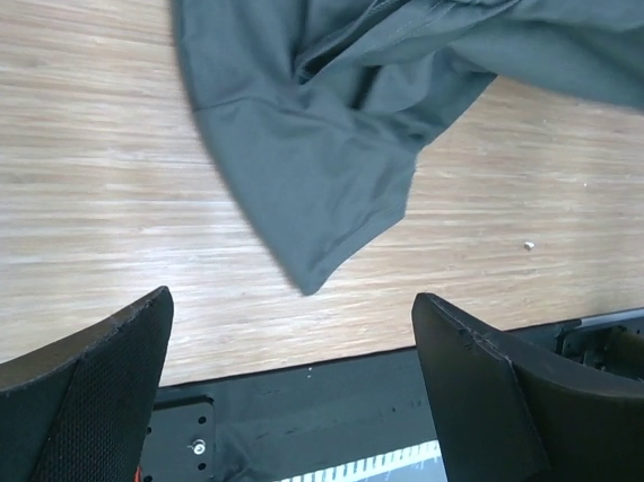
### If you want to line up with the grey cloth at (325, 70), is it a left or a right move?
right

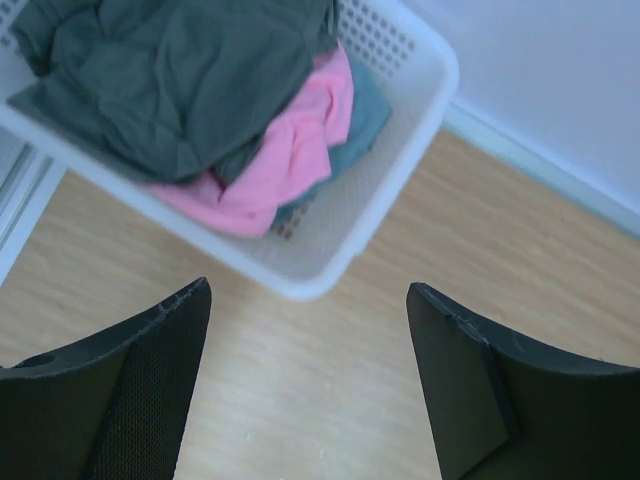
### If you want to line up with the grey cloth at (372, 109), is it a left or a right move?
right

